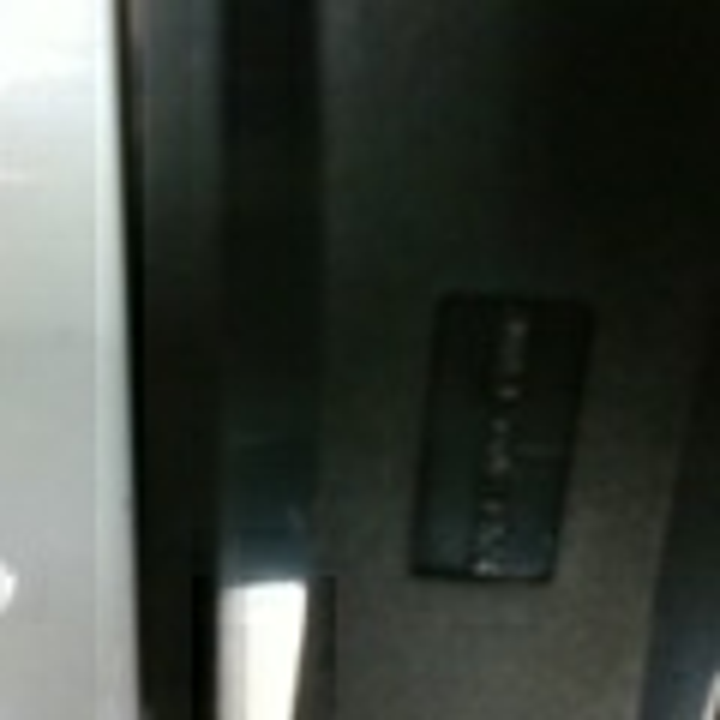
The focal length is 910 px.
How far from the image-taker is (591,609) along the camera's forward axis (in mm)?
64

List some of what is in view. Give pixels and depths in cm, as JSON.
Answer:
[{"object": "dark eraser", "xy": [501, 441], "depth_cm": 6.0}]

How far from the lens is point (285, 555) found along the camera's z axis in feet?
0.21

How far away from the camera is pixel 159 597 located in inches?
2.57

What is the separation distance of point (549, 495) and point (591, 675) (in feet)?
0.05

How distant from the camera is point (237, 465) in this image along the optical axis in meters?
0.06

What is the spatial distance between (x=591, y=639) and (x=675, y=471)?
0.046ft

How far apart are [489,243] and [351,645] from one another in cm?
3.0

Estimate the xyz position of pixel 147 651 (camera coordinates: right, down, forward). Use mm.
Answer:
(-18, 19, 67)

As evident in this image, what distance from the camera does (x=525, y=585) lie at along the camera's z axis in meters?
0.06

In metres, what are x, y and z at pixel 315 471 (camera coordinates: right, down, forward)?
(-0.005, 0.006, 0.061)

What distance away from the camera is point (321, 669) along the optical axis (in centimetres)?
6.6

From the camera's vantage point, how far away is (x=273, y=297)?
0.186 feet

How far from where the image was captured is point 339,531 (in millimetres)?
62
